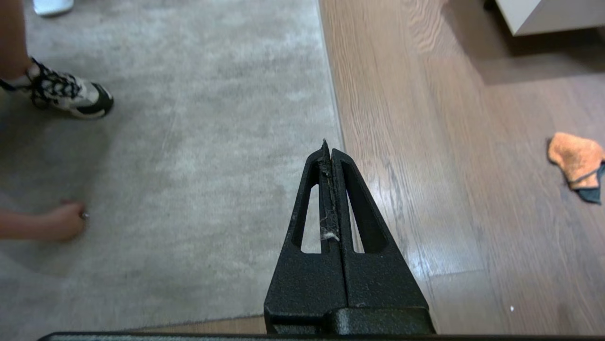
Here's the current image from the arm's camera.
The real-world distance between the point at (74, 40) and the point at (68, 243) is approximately 65 cm.
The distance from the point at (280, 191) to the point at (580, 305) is 69 cm.
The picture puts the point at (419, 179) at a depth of 76 cm.
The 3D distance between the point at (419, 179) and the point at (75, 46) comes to 109 cm.
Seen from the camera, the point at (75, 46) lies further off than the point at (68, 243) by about 22 cm.
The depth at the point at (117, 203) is 76 cm.
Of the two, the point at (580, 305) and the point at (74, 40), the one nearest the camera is the point at (580, 305).
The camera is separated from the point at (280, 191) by 75 cm.
